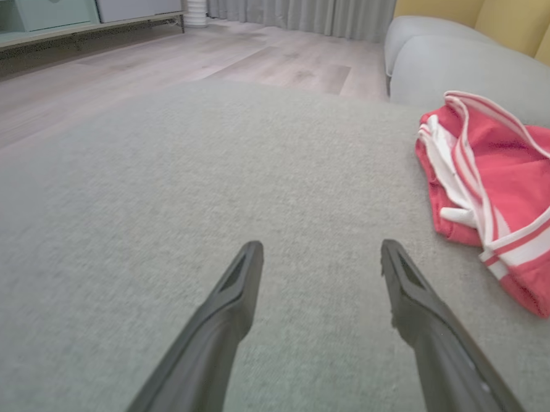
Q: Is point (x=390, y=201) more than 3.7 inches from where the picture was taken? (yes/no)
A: Yes.
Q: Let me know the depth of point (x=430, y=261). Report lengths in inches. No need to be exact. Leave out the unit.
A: 7
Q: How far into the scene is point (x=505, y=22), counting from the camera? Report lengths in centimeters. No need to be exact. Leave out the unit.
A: 162
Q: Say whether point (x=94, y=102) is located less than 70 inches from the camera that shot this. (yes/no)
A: Yes.
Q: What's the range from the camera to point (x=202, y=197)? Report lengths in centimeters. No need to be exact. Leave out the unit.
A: 22
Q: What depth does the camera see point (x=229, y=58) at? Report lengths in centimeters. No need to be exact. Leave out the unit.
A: 211
